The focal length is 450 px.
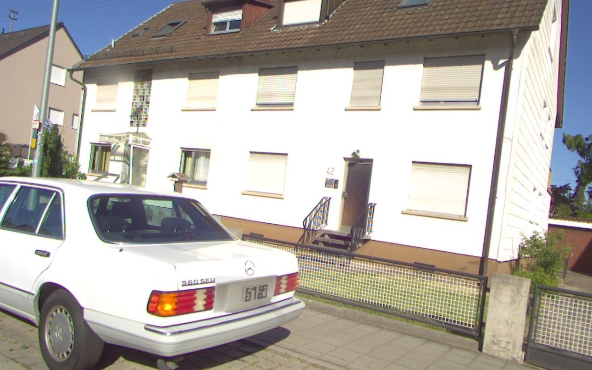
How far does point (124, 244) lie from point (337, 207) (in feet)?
32.4

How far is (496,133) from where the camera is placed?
10846 mm

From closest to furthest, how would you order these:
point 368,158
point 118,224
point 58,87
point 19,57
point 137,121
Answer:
1. point 118,224
2. point 368,158
3. point 137,121
4. point 19,57
5. point 58,87

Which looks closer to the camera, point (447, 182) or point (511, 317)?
point (511, 317)

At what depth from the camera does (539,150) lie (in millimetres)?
14097

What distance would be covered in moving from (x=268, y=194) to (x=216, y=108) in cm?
377

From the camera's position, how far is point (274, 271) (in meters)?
3.79

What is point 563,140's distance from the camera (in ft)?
121

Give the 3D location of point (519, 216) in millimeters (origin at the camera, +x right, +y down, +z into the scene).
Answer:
(6019, 803, 11909)

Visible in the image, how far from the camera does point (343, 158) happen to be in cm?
1316

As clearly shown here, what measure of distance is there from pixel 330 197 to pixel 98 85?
12721 millimetres

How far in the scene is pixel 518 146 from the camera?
10.6 m

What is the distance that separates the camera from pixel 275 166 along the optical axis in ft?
47.9

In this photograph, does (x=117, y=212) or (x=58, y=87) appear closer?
(x=117, y=212)

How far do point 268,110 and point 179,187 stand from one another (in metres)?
3.72

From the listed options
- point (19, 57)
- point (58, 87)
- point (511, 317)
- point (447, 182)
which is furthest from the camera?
point (58, 87)

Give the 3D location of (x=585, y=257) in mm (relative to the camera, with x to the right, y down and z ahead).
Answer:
(14370, 3458, 21757)

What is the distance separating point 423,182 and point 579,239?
1508 centimetres

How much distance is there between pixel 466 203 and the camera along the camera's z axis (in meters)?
11.1

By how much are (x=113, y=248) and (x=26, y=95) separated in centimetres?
3060

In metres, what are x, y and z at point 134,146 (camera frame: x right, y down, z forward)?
(-6.02, -1.38, 17.28)

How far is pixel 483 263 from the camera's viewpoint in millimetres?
10713

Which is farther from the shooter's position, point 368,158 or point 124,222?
point 368,158
